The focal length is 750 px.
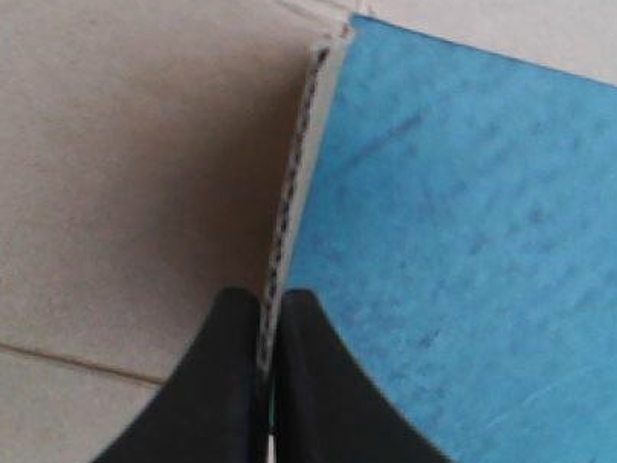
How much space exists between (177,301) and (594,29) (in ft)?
0.379

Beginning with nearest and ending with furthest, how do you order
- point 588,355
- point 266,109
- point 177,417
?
1. point 177,417
2. point 266,109
3. point 588,355

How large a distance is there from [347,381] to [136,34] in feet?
0.339

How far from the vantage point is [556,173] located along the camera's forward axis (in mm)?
184

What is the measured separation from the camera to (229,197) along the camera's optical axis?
0.176 m

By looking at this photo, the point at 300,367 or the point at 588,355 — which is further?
the point at 588,355

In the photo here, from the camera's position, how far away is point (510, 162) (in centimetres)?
18.2

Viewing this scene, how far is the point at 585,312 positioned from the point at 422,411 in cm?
4.7

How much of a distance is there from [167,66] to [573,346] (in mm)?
120

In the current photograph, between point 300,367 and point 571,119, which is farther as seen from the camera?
point 571,119

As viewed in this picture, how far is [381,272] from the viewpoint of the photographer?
0.186 meters

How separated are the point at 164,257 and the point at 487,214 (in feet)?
0.255

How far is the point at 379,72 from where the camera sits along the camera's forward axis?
0.567 feet

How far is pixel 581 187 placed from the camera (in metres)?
0.185

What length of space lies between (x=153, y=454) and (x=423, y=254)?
11.9 centimetres

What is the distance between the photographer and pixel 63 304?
7.03 inches

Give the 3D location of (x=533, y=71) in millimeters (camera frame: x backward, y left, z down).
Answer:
(-176, -52, -37)

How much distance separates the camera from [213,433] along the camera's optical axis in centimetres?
8.1

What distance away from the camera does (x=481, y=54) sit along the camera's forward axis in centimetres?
17.4

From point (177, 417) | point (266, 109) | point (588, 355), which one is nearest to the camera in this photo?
point (177, 417)

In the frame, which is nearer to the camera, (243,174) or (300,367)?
(300,367)

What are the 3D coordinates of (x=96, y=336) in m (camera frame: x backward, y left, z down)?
(-0.182, 0.051, 0.025)

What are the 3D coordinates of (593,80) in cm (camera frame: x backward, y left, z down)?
(-17.8, -6.6, -3.5)
